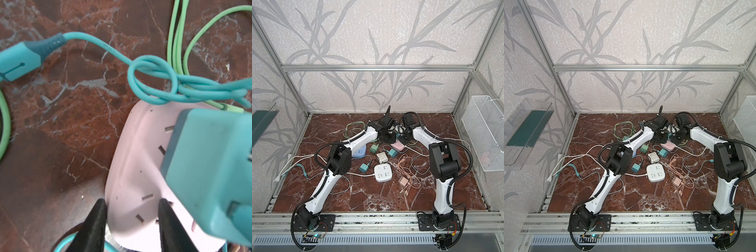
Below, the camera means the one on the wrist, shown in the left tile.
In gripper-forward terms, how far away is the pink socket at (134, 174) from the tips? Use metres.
0.007 metres
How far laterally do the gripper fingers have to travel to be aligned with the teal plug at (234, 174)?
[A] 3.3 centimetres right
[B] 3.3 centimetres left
A
